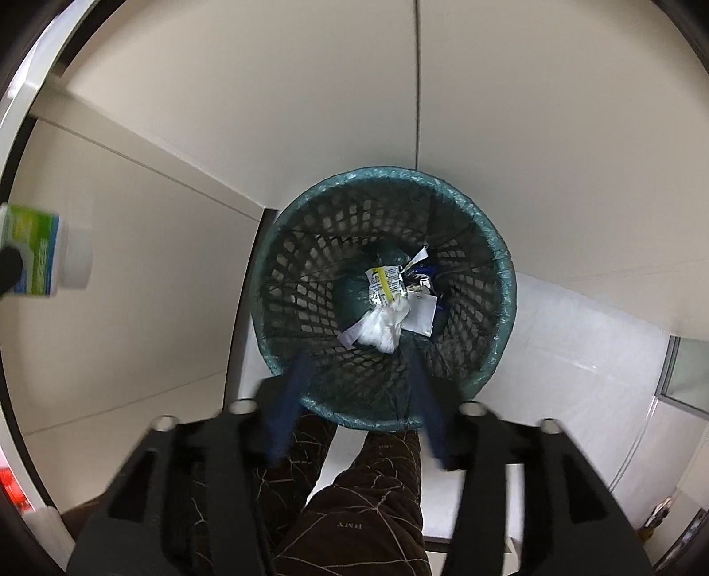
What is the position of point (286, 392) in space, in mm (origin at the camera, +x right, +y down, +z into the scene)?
(-26, 36, 88)

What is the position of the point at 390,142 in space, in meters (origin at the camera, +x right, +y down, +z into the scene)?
(0.029, -0.144, 0.239)

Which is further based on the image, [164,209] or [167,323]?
[167,323]

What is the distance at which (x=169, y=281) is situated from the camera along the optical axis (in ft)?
1.557

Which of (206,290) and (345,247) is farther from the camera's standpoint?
(206,290)

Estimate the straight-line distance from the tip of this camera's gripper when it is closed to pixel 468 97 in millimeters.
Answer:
181

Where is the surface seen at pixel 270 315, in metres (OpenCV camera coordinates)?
(-0.106, 0.031, 0.304)

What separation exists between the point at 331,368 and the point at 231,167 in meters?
0.387

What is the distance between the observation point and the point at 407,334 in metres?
0.484

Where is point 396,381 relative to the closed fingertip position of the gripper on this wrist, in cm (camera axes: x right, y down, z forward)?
(4.7, 8.9, 22.3)

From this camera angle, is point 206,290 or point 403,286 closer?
point 403,286

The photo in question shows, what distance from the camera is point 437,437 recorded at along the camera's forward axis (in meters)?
0.073

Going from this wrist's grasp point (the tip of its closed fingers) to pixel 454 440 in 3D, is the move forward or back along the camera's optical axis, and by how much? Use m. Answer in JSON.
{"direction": "back", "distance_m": 0.061}

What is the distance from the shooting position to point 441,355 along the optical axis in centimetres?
36.5

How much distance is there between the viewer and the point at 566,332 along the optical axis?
641 millimetres

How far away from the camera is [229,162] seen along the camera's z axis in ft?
1.311

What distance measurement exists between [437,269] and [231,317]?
0.604 m

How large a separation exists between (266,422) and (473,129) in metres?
0.227

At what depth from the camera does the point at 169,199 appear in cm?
40.7

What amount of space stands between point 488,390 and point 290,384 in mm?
750

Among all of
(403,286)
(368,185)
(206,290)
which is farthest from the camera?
(206,290)

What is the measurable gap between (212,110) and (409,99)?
0.711ft

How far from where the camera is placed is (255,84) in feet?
0.576

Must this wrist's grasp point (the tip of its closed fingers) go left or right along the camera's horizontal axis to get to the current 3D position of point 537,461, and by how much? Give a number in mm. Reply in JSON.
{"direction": "right", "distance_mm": 50}

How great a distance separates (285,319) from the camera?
13.02 inches

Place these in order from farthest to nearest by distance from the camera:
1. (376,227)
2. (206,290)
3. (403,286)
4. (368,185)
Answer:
(206,290)
(403,286)
(376,227)
(368,185)

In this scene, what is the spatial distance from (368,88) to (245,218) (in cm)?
59.4
